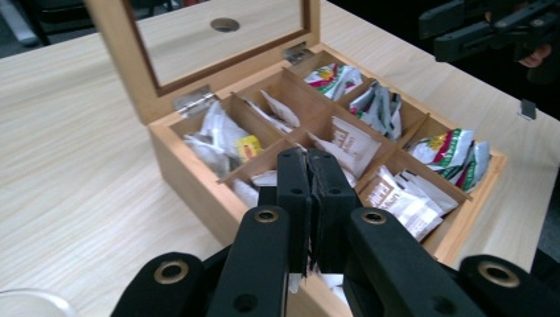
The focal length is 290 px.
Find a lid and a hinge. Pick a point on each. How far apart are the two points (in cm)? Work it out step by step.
Lid: at (198, 46), depth ≈ 25.2 cm
Hinge: at (193, 102), depth ≈ 25.0 cm
Gap in the image plane ≈ 4.9 cm
Depth gap = 25.2 - 25.0 = 0.2 cm
Total distance = √(gap in the image plane² + depth gap²) = √(4.9² + 0.2²) = 4.9 cm
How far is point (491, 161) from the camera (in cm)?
25.6
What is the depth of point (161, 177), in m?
0.285
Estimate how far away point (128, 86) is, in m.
0.212
